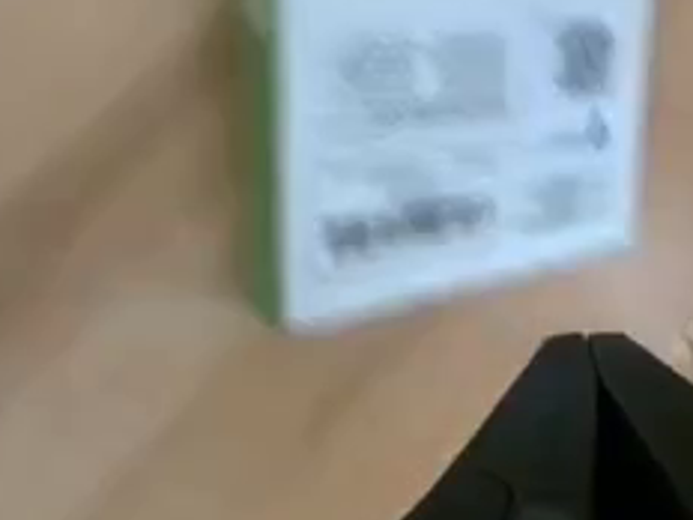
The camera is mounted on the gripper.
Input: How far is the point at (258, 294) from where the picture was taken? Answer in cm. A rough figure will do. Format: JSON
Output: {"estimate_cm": 17}
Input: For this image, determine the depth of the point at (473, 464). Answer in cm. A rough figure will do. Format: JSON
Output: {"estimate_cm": 7}
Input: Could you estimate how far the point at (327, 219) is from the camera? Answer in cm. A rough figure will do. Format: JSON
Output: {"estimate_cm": 16}
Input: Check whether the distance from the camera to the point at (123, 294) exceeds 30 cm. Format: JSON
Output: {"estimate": false}
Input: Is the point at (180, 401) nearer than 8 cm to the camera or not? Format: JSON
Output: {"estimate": false}
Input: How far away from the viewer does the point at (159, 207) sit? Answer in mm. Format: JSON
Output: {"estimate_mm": 156}
